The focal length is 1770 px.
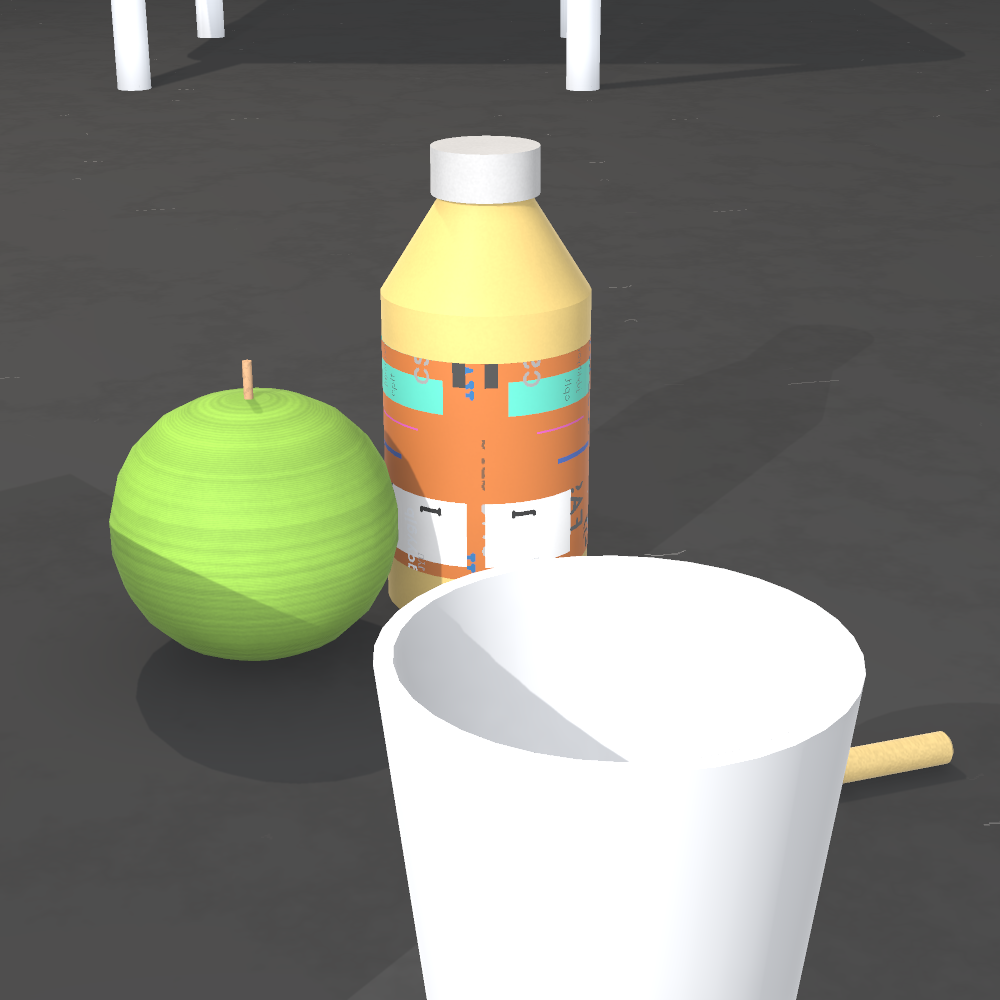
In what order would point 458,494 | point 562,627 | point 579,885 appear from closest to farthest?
point 579,885 → point 562,627 → point 458,494

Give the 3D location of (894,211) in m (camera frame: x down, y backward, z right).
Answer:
(-0.168, -1.028, 0.229)

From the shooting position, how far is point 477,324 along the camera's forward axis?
46.7cm

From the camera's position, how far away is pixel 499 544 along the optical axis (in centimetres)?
49.0

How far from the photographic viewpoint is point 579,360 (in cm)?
48.6

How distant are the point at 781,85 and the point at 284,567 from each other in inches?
45.94

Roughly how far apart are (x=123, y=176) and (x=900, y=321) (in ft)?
1.805

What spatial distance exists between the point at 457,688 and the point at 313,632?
0.564ft

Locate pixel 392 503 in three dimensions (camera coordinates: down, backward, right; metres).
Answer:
(0.001, -0.473, -0.029)

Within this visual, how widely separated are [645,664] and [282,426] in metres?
0.177

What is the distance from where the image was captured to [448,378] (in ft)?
1.556

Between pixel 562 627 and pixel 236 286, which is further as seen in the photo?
pixel 236 286

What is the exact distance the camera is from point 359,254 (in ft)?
3.047

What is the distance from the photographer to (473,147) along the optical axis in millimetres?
476

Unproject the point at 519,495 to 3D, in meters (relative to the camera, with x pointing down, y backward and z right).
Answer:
(-0.001, -0.486, 0.005)

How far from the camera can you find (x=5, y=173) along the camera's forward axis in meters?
1.143

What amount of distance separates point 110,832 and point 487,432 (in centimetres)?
14.8

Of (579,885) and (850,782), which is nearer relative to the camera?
(579,885)

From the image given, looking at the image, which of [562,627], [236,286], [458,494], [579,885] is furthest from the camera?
[236,286]

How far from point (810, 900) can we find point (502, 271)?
0.792ft

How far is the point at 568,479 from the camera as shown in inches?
19.47

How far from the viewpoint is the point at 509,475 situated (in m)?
0.483
